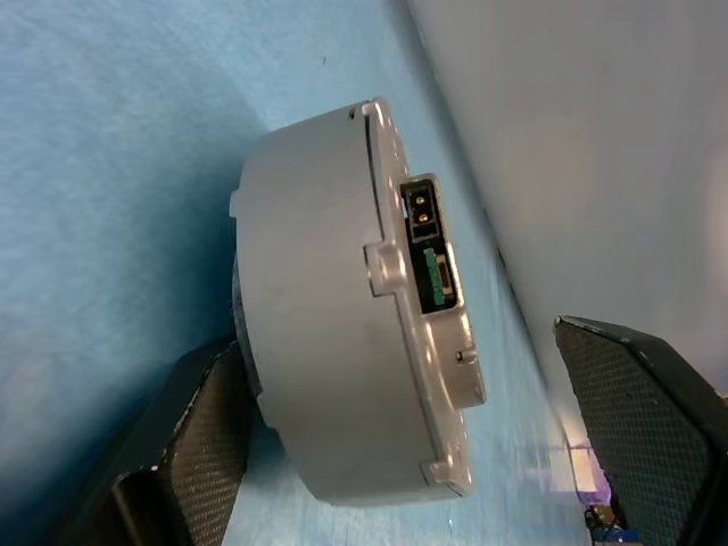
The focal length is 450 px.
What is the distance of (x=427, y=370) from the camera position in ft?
0.25

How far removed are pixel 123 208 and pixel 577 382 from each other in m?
0.10

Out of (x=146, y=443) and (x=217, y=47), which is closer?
(x=146, y=443)

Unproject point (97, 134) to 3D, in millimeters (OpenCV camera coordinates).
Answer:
(-50, -27, 83)

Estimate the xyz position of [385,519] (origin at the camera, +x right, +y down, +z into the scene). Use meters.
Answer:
(0.007, 0.083, 0.152)

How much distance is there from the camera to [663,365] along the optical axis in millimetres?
71

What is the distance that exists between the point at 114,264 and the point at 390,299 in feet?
0.17

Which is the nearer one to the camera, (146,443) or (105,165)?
(146,443)

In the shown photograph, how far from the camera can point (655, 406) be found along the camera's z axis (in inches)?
2.66

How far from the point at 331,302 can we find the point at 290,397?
1.8cm

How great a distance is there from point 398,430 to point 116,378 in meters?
0.05

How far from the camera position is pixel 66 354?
71 millimetres

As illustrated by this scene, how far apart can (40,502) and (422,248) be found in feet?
0.24

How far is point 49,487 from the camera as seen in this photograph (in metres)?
0.07

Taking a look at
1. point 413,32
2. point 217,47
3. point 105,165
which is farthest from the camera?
point 413,32

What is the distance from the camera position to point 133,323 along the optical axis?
83 mm

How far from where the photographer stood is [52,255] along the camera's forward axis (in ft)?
0.24

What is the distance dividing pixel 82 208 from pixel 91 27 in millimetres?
37

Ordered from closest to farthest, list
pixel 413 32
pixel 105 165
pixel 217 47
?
pixel 105 165 → pixel 217 47 → pixel 413 32

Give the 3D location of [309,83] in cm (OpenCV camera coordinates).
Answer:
(-2.0, -7.2, 16.7)

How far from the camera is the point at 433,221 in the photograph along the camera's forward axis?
0.297 ft

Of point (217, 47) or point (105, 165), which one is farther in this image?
point (217, 47)

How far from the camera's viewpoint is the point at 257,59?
0.14 m
